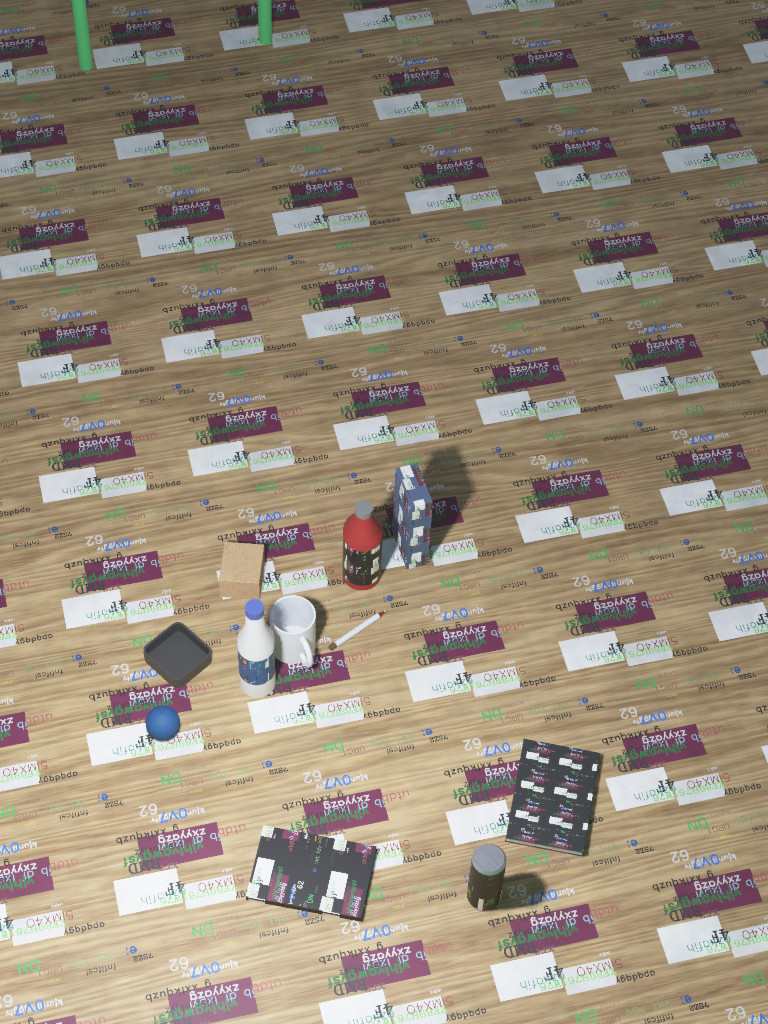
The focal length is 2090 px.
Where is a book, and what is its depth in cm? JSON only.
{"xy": [311, 873], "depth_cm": 326.9}
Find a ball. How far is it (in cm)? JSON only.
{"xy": [162, 722], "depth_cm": 337.2}
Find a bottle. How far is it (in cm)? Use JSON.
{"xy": [362, 548], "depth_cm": 349.1}
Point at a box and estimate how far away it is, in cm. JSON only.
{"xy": [412, 516], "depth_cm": 349.5}
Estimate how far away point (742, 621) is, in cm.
358.0
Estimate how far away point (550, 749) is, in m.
3.408
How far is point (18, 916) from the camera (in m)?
3.227
